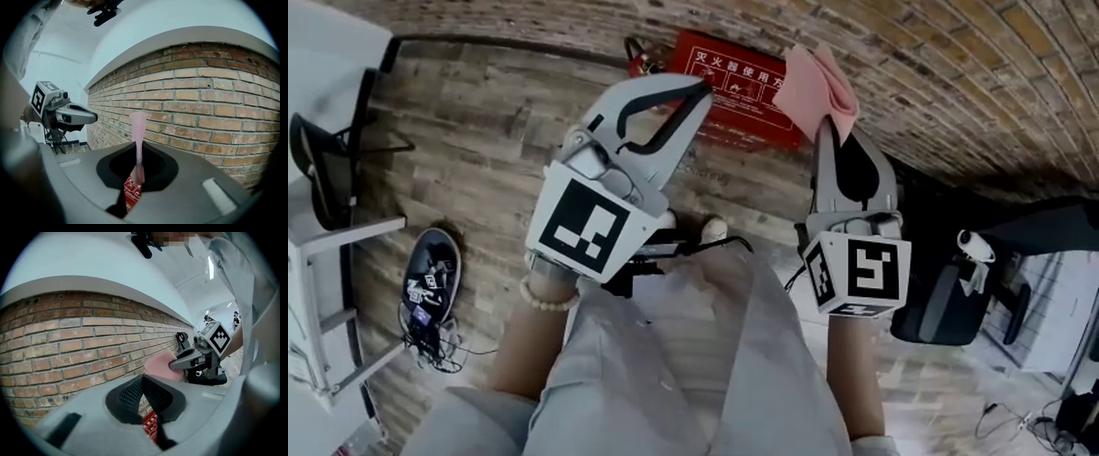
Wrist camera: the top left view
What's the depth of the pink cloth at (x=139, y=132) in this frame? Looks like 0.102 meters.
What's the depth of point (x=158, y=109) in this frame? Looks like 0.351 meters.
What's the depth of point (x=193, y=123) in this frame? Looks like 0.244 meters.
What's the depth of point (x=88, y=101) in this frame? Looks like 1.356 meters.
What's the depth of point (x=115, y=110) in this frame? Looks like 0.592 meters.
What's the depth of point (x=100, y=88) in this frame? Looks like 0.874 meters.
